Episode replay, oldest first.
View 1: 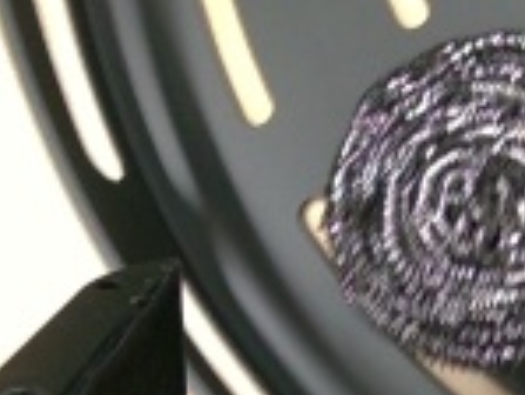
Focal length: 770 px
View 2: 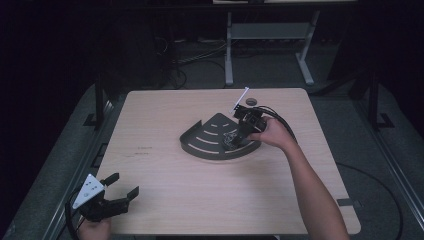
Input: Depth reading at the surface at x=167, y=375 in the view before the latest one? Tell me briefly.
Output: Maybe 3.6 inches.
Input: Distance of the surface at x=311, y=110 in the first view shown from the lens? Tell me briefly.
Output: It's roughly 6.8 inches from the lens.
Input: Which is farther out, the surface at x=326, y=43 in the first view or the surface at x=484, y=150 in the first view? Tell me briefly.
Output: That would be the surface at x=326, y=43 in the first view.
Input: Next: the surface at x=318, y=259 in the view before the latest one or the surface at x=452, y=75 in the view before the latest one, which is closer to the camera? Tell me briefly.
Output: I'd say the surface at x=452, y=75 in the view before the latest one.
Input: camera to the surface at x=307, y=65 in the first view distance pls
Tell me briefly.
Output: Somewhere near 6.9 inches.
